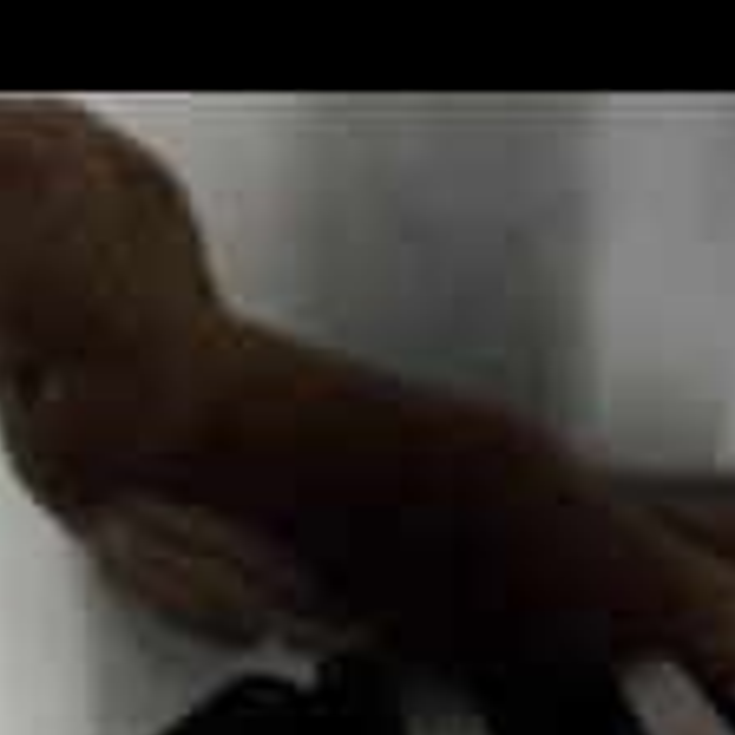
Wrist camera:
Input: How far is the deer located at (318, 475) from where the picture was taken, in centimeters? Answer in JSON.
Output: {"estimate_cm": 10.9}
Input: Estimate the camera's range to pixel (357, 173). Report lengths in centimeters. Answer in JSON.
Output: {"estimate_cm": 16.8}
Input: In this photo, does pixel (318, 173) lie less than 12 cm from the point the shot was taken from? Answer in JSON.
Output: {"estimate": false}
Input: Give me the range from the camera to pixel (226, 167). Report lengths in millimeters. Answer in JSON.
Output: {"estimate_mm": 166}
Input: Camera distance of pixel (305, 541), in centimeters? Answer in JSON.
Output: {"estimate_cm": 10.9}
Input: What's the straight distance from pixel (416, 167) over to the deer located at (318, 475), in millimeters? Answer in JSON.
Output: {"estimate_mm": 82}
